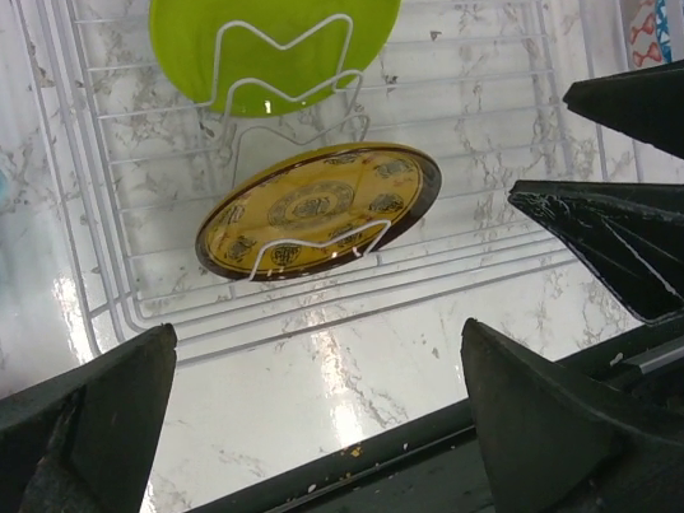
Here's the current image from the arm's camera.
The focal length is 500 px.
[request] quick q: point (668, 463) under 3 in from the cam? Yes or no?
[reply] yes
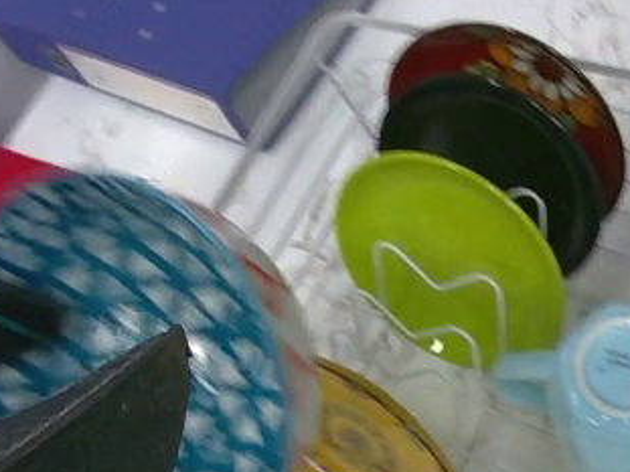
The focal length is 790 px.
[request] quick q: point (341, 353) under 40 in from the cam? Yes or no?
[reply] yes
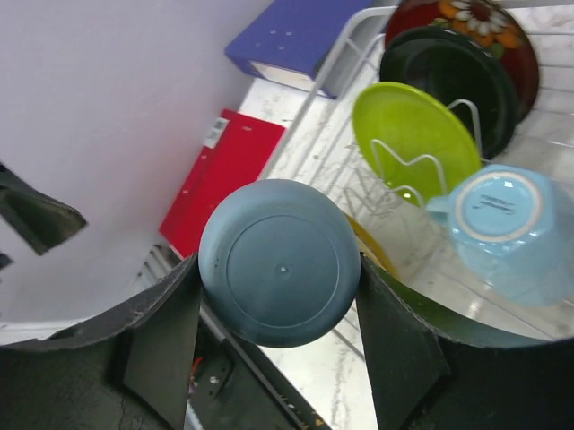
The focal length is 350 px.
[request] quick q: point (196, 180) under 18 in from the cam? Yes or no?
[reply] no
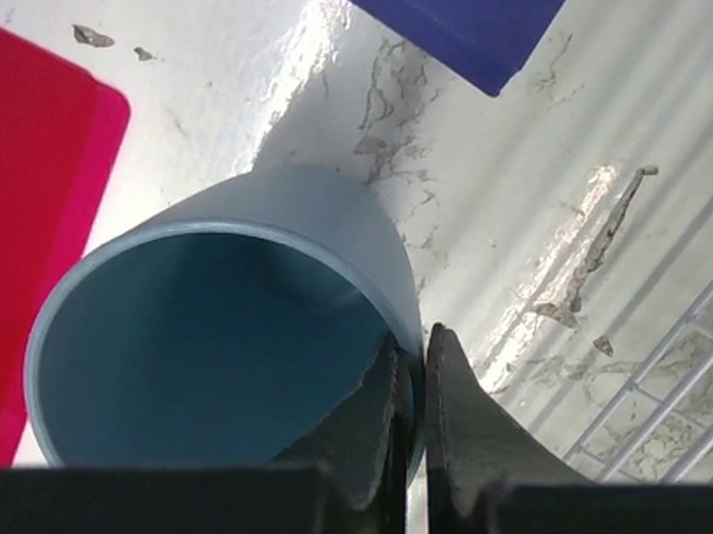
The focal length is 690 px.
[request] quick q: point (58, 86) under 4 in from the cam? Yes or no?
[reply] no
